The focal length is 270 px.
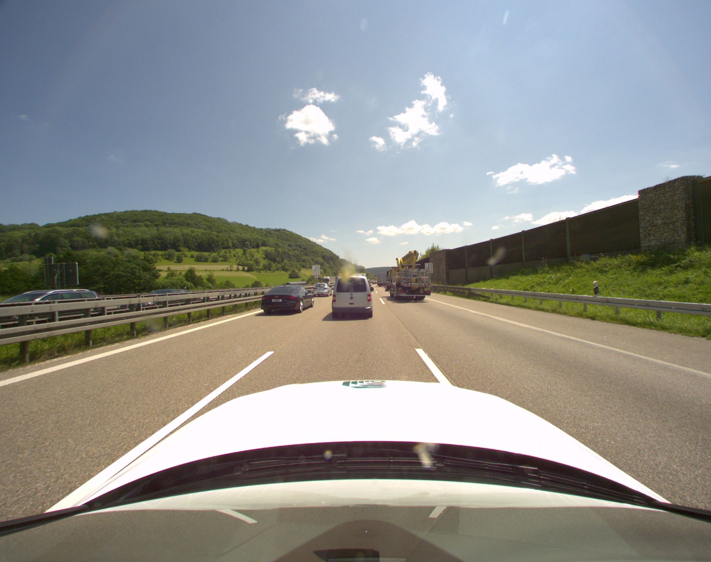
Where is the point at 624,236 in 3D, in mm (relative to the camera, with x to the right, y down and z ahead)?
(15498, -2483, 15612)

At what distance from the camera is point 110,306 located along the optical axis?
7.52m

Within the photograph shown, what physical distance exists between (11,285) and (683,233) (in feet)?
438

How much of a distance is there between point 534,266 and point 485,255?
810 centimetres

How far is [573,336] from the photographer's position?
6.94 m

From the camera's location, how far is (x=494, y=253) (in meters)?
29.1

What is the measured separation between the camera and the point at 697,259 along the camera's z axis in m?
10.9

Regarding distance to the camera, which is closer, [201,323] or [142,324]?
[142,324]

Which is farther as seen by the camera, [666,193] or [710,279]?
[666,193]

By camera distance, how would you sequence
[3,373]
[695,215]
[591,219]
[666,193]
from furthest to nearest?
[591,219] > [666,193] > [695,215] > [3,373]

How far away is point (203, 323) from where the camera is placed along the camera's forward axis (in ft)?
35.7

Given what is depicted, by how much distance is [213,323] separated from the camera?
10.4 meters

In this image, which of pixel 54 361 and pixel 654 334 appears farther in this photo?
pixel 654 334

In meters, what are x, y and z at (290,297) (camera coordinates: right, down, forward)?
(-3.29, 0.81, 12.41)

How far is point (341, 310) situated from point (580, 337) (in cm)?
740

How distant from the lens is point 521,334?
286 inches

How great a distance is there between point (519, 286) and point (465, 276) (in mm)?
14119

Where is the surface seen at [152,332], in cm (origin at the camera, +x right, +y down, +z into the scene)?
(-722, 181, 923)

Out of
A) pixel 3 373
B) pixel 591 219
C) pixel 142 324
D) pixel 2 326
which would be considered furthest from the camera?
pixel 591 219

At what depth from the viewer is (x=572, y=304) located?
11.8 meters

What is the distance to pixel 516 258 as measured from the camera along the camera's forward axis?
25602 mm

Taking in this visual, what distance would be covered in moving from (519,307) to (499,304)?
6.92 ft

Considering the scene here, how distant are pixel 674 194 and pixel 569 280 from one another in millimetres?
5958
